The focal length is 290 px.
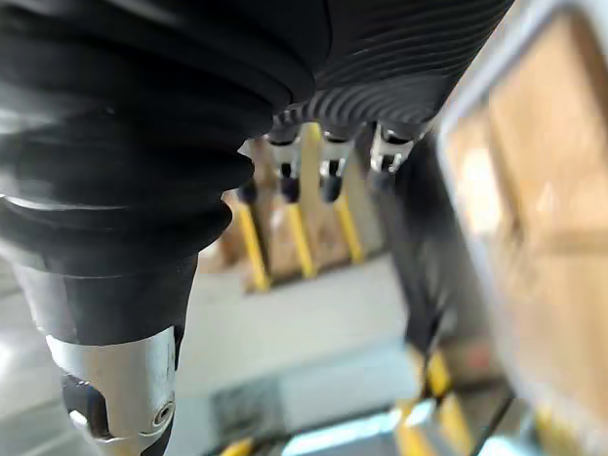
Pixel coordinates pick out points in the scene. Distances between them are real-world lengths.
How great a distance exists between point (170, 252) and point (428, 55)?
0.235 feet

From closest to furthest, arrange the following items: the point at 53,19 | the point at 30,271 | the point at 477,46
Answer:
1. the point at 53,19
2. the point at 30,271
3. the point at 477,46

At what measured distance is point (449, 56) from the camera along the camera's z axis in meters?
0.073

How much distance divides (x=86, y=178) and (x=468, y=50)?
88 millimetres

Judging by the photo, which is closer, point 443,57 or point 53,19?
point 53,19

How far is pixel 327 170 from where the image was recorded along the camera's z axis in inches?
5.78

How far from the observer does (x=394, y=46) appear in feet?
0.206

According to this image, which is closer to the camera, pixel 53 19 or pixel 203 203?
pixel 53 19

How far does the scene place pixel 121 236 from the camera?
0.054 meters

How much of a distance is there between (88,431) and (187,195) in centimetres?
6.5

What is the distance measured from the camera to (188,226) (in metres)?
0.063

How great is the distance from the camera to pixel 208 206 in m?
0.066

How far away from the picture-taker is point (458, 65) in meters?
0.079

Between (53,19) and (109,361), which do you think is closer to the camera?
(53,19)

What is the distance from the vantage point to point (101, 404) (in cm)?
6.8

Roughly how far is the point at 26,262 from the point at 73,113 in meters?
0.029

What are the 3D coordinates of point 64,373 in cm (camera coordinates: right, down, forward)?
(-5.6, 3.4, 6.6)

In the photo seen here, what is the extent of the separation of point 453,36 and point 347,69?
0.023m

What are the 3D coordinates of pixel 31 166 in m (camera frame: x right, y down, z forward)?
(-0.039, -0.009, 0.042)

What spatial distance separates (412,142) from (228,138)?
3.82 inches

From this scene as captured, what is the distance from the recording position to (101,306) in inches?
2.31

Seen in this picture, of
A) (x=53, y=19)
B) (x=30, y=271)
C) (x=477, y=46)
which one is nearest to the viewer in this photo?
(x=53, y=19)

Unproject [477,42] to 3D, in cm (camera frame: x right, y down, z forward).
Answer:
(4.2, -4.5, 7.5)
